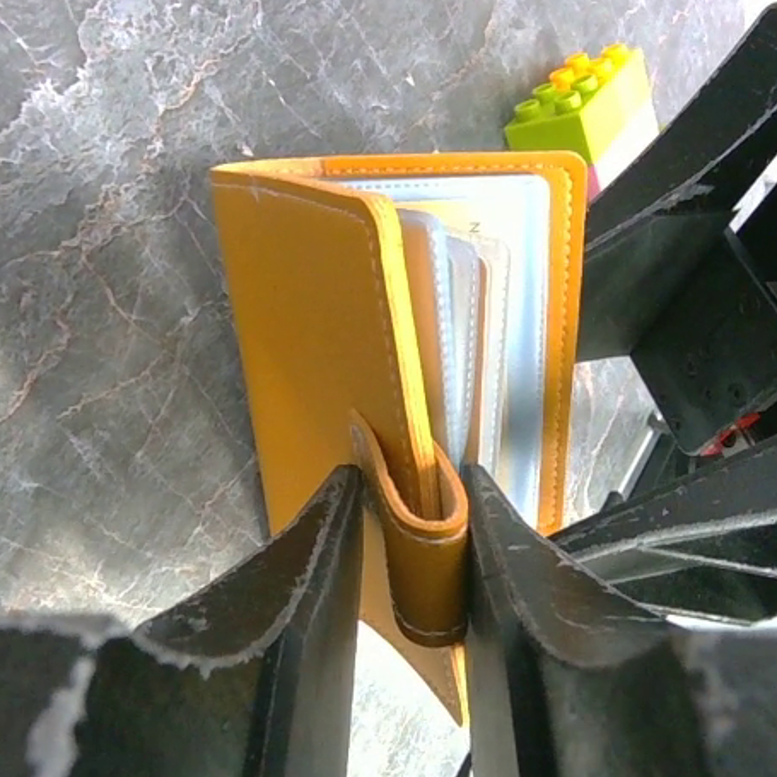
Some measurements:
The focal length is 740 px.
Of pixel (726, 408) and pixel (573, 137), pixel (573, 137) is lower.
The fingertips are 6 cm off the tabletop.
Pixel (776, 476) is 12 cm above the tabletop.
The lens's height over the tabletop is 15 cm.
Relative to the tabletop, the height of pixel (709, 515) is 11 cm.
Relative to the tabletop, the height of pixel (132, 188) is 0 cm.
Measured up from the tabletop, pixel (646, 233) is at 8 cm.
